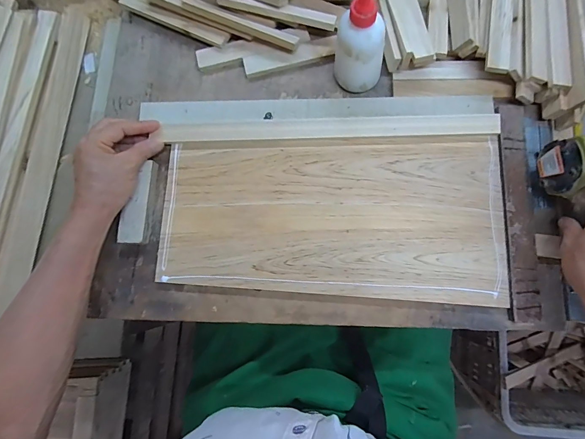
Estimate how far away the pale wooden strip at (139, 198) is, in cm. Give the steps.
Endpoints: (146, 160), (131, 243)
Physical span: about 10.4 cm
Span in pixels = sqrt((146 - 131)^2 + (243 - 160)^2) = 84 px
Focal length: about 330 px
Depth = focal length * physical span / span in pixels = 330 * 10.4 / 84 = 40.9 cm
